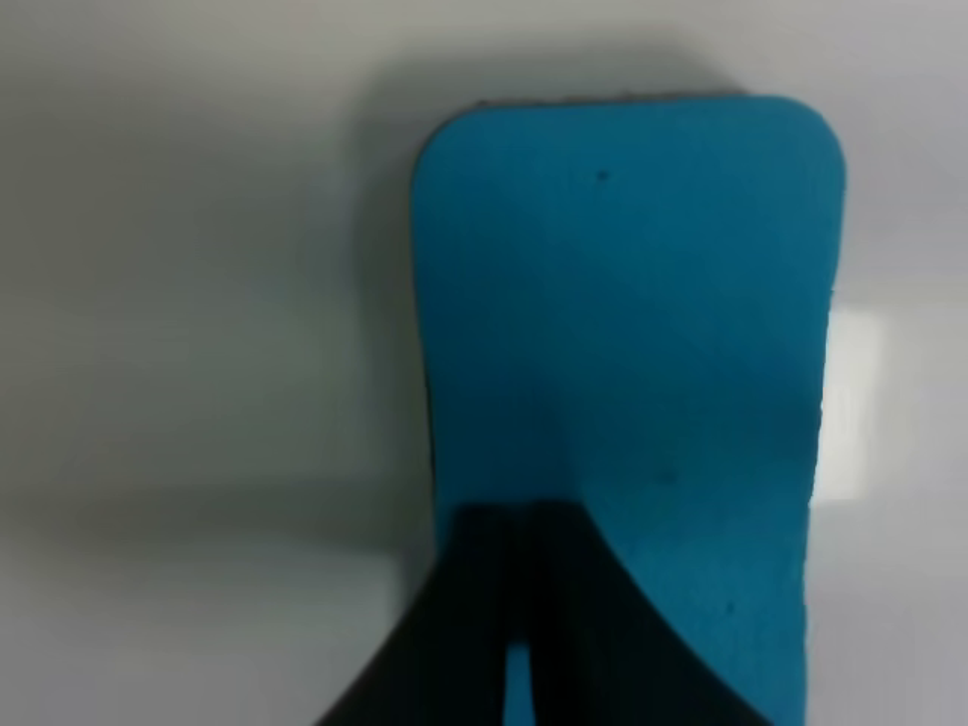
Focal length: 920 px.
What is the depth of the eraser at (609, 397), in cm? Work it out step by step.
True size ~ 4.8 cm
Edge pixels: (430, 384), (819, 414)
Size in the image = sqrt((819 - 430)**2 + (414 - 384)**2) = 390 px
Distance = focal length * true size / size in the image = 920 * 4.8 / 390 = 11.3 cm
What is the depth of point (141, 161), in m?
0.109
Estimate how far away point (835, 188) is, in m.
0.107
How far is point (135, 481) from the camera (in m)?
0.119
